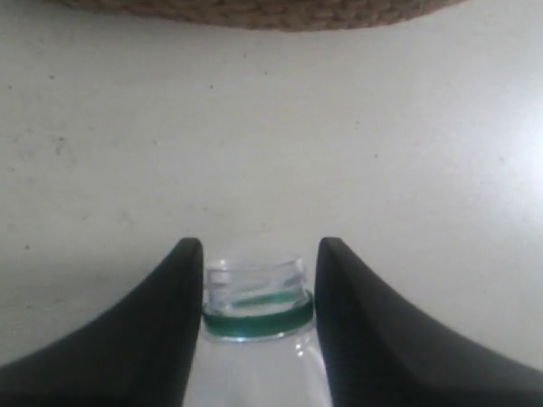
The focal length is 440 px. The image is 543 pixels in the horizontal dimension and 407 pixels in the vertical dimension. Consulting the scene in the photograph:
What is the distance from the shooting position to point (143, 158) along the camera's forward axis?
140 millimetres

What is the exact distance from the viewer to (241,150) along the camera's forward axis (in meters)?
0.15

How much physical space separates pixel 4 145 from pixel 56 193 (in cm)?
1.9

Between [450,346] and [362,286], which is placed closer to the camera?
[450,346]

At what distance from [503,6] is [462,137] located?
71 millimetres

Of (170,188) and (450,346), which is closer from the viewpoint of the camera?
(450,346)

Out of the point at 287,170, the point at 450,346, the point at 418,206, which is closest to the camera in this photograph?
the point at 450,346

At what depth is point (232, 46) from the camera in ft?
0.50

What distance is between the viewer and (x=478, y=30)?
0.21m

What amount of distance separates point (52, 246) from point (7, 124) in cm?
3.7

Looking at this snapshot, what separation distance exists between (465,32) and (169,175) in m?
0.15

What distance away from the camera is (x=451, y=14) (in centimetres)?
20.0

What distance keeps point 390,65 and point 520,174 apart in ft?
0.31

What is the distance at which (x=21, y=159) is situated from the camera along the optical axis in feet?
0.41

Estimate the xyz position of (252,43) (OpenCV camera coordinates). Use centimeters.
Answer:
(-0.7, -5.6, 15.5)

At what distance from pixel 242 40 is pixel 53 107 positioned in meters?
0.07

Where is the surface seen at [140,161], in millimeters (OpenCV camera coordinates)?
(-41, -13, 140)

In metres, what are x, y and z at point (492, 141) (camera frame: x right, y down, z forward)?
(0.106, -0.030, 0.215)

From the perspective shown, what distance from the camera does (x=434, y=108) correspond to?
0.20 metres

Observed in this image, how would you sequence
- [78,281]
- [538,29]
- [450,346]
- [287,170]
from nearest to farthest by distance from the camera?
1. [450,346]
2. [78,281]
3. [287,170]
4. [538,29]

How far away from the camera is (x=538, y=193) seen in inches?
9.14

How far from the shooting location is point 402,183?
0.19m

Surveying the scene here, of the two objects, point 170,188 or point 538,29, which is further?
point 538,29
